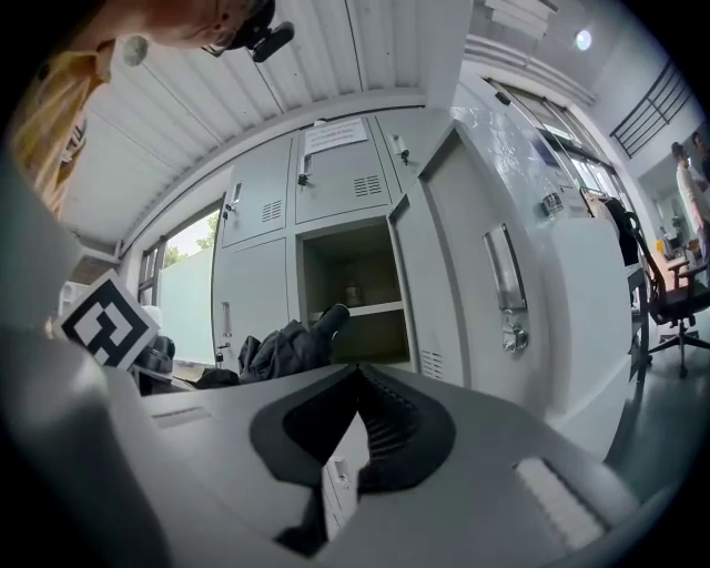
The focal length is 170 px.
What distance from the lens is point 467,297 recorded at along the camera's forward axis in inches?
7.96

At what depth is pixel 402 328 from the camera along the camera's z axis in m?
0.718

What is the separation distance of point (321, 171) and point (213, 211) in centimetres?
215.4

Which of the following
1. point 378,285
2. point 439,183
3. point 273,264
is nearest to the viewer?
point 439,183

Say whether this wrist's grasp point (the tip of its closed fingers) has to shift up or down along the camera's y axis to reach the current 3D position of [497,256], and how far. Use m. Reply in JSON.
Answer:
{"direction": "up", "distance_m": 0.081}

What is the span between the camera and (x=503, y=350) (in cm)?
14.8

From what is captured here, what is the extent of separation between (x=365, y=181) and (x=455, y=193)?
0.939ft

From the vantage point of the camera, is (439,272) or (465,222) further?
(439,272)

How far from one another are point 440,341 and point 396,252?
20.9 cm

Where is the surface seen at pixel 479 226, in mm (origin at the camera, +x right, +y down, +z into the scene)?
(150, -67, 171)

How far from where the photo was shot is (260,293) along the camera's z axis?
41.3 centimetres

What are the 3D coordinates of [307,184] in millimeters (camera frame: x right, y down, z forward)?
(-145, -289, 444)

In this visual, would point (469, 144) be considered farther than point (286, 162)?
No

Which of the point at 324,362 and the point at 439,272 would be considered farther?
the point at 439,272

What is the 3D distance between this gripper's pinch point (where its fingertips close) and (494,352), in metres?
0.183

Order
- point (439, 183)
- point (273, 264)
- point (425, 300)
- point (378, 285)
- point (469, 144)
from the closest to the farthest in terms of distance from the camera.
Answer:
point (469, 144) < point (439, 183) < point (425, 300) < point (273, 264) < point (378, 285)

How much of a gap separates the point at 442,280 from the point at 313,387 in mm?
225

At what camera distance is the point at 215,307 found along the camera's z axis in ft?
1.428

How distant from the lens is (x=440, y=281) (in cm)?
23.5

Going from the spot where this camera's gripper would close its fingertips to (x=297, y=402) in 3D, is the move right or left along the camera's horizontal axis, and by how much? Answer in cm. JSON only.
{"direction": "left", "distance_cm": 1.7}

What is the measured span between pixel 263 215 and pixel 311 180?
0.181 meters

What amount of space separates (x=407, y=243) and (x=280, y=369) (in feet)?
1.040

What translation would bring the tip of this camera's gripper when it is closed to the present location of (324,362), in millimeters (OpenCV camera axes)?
(-30, 40, 74)

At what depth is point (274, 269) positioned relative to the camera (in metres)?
0.417

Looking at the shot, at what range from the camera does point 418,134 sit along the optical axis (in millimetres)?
412

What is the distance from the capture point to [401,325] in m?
0.723

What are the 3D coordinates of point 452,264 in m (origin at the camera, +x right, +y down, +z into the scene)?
(0.138, -0.025, 0.223)
